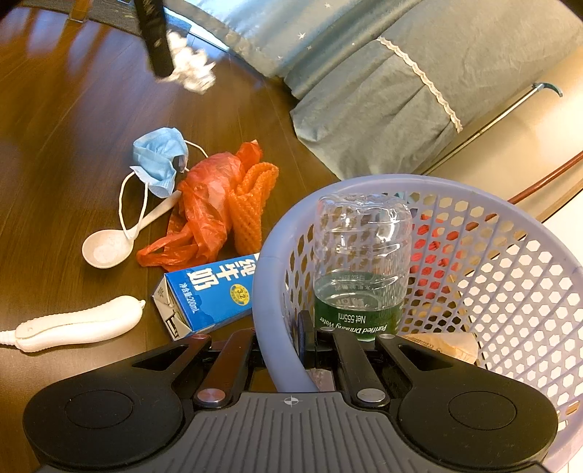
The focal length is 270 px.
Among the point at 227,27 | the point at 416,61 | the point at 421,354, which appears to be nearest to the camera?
the point at 421,354

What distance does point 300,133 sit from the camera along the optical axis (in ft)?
2.218

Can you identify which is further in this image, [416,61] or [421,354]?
[416,61]

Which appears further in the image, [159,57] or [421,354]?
[159,57]

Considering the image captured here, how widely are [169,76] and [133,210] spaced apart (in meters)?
0.124

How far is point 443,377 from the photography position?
0.051 m

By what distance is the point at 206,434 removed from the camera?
0.038m

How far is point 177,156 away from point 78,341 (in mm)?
194

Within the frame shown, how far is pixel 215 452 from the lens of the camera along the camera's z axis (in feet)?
0.111

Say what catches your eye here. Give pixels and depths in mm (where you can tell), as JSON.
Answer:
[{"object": "orange plastic bag", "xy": [207, 207], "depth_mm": 229}, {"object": "white spoon", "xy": [109, 247], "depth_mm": 172}, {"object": "tissue", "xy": [191, 71], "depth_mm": 169}, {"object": "orange foam net", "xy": [251, 207]}, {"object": "clear bottle", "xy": [361, 262]}, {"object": "lilac basket", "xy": [510, 277]}]

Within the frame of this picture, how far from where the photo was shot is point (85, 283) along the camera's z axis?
15.0 cm

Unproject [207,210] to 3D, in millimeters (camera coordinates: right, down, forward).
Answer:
(-76, -30, 228)

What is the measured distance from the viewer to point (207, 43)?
0.676 m

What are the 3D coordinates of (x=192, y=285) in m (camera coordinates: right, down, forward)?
(-0.072, 0.030, 0.182)

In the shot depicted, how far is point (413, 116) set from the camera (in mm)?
598

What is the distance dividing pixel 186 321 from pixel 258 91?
0.721 meters

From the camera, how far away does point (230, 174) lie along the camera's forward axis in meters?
0.247

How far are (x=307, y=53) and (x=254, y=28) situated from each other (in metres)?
0.215
